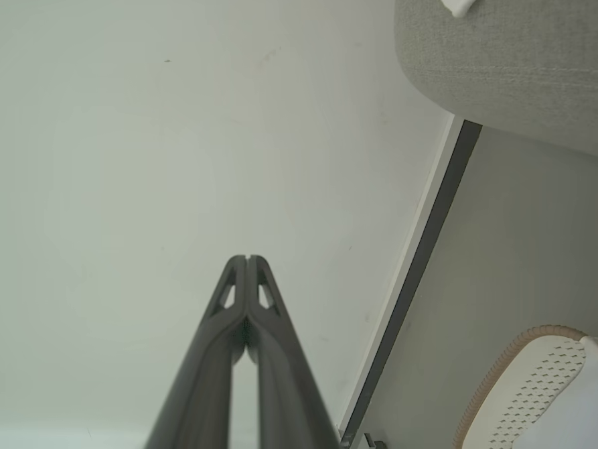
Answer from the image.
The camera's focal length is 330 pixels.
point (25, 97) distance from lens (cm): 49.6
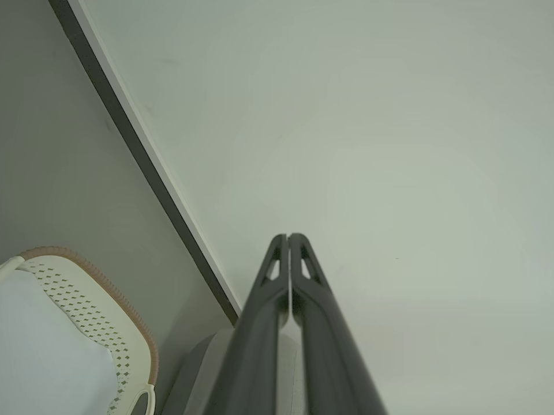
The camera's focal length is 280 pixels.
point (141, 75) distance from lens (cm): 61.0
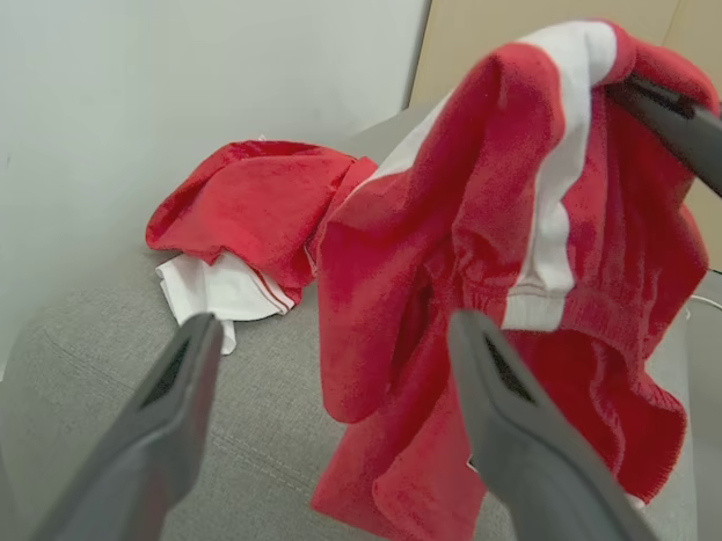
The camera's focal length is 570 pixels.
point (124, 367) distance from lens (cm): 41.0
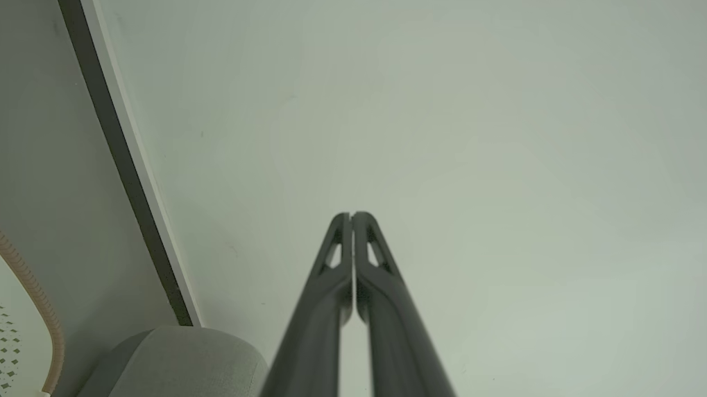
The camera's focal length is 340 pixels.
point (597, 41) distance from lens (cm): 55.4
